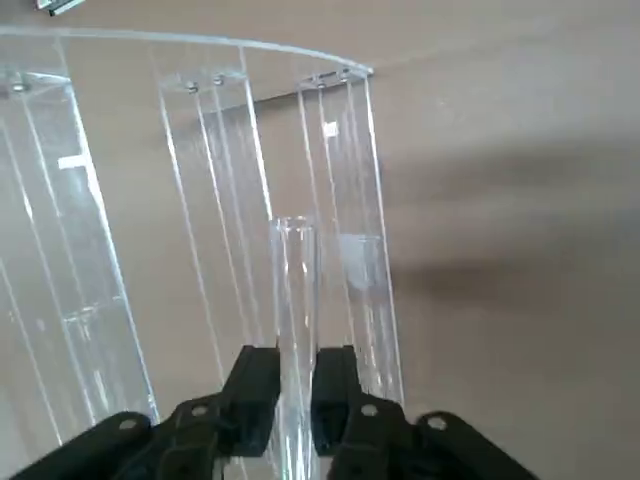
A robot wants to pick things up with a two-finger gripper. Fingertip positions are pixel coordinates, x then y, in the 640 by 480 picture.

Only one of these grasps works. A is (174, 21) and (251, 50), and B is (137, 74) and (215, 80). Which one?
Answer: A

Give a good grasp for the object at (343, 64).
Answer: [[227, 3], [229, 83]]

